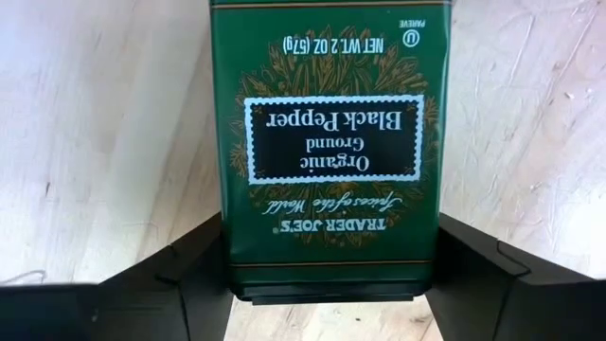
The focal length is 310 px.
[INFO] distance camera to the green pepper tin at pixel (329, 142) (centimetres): 7.4
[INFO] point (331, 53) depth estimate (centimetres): 7.0
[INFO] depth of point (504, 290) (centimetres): 6.7
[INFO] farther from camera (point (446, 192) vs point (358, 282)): point (446, 192)
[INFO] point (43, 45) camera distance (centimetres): 9.8
